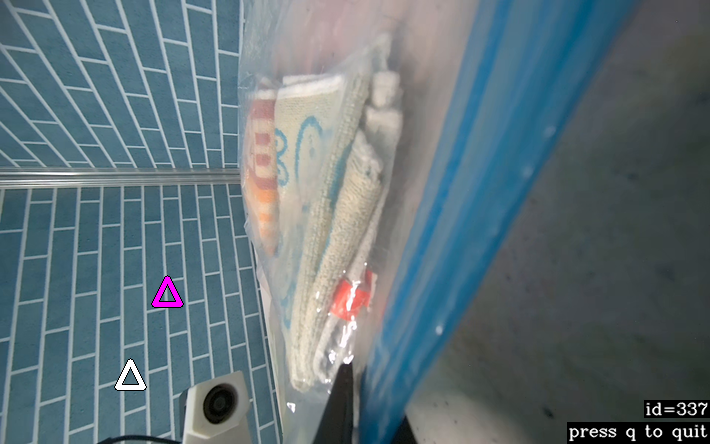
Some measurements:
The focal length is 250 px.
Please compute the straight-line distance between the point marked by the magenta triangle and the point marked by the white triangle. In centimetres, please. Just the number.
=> 16.9
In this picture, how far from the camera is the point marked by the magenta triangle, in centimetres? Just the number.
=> 61.1
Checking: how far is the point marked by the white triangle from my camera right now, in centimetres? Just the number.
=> 53.4
